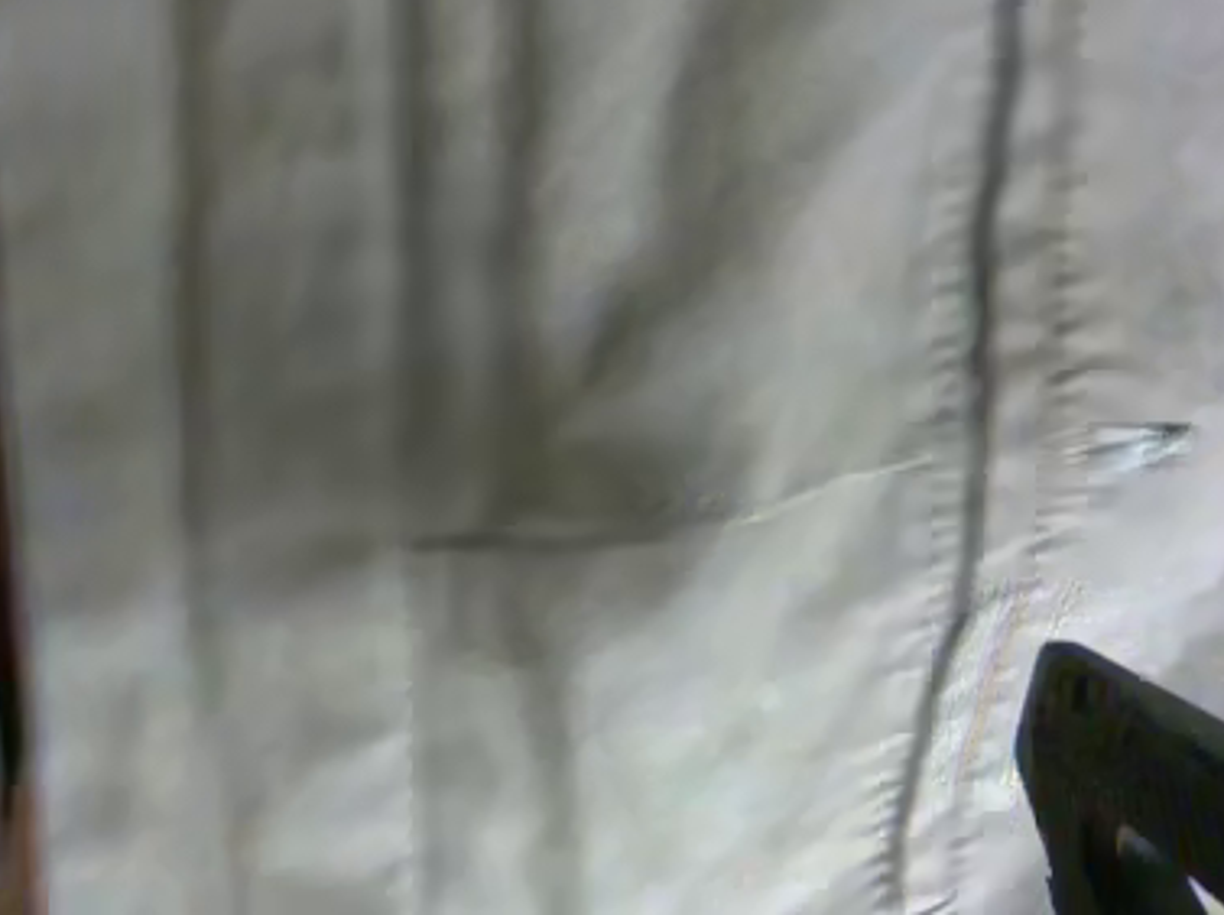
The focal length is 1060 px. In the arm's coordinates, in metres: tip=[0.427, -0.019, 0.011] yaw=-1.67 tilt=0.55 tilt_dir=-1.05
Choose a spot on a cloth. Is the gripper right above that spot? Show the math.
Cloth: at (712, 235)
Where the gripper would land: (410, 607)
Error right in the image: about 0.038 m
Error up in the image: about 0.041 m
Image right, in the arm's axes = (cos(yaw), sin(yaw)) = (cos(-1.67), sin(-1.67)) = (-0.099, -0.995)
Image up, in the arm's axes = (-sin(yaw), cos(yaw)) = (0.995, -0.099)
Move = error right * image right + error up * image up = 0.038 * (-0.099, -0.995) + 0.041 * (0.995, -0.099) = (0.037, -0.042) m
Goal = tip + move = (0.427, -0.019) + (0.037, -0.042) = (0.464, -0.061) m
Distance to move = sqrt(0.037^2 + (-0.042)^2) = 0.056 m
Lined up (within 0.02 m)? 0.056 >= 0.02, so no
